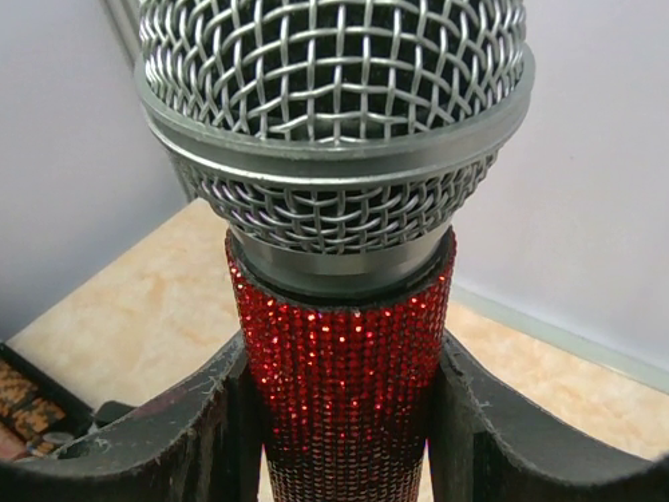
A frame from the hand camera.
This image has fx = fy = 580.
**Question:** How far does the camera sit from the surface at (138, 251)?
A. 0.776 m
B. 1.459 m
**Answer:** A. 0.776 m

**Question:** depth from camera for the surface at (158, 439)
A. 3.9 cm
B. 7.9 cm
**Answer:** B. 7.9 cm

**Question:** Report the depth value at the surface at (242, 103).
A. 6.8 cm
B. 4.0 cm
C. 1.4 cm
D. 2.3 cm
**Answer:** A. 6.8 cm

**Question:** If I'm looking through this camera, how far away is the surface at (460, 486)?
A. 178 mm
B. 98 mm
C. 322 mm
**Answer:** B. 98 mm

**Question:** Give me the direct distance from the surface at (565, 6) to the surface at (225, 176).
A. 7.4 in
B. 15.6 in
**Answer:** B. 15.6 in

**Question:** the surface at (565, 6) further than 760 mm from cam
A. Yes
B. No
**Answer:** B. No

